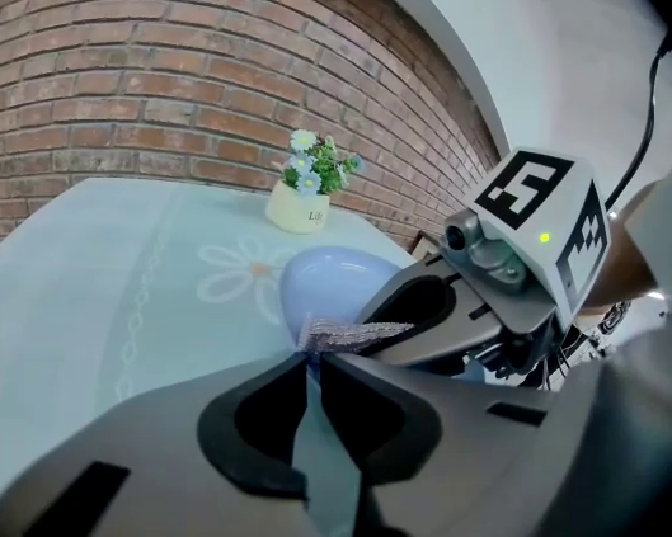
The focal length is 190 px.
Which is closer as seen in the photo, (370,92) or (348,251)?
(348,251)

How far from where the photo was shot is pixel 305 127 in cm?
42.0

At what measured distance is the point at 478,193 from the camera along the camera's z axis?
0.384 feet

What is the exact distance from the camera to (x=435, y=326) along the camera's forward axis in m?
0.109

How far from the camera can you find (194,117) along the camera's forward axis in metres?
0.274

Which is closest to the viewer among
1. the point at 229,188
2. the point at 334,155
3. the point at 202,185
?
the point at 334,155

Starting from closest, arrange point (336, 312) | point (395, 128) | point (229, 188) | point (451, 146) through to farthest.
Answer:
point (336, 312), point (229, 188), point (395, 128), point (451, 146)

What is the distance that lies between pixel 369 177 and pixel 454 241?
1.907 feet

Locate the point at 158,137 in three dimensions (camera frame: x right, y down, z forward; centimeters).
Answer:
(-37.1, -28.3, 25.3)

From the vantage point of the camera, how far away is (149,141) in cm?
24.5

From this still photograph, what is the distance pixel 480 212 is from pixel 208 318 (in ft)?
0.709

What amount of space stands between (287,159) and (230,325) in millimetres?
457

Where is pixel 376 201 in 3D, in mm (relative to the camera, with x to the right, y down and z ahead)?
(159, -257, 711)

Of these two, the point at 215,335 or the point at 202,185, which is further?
the point at 202,185

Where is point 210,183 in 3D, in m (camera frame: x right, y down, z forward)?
(-0.301, -0.208, 0.379)

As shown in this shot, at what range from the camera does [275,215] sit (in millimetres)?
321

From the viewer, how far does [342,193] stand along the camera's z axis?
610 mm

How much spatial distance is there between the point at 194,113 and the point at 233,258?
0.366 meters

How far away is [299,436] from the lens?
0.324 ft

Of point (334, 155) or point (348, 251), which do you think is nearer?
point (348, 251)

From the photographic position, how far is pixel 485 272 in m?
0.106

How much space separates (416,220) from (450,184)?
28.9 centimetres

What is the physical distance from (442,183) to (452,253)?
3.162 feet
